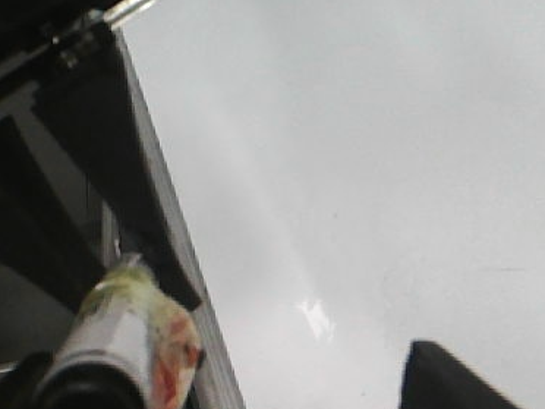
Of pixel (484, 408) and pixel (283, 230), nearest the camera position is pixel (484, 408).
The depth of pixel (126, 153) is 0.167 m.
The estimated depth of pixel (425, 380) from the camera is 0.103 m.
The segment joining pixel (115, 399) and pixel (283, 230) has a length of 0.259 m.
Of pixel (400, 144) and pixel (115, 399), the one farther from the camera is pixel (400, 144).
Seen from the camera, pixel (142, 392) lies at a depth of 0.096 m.
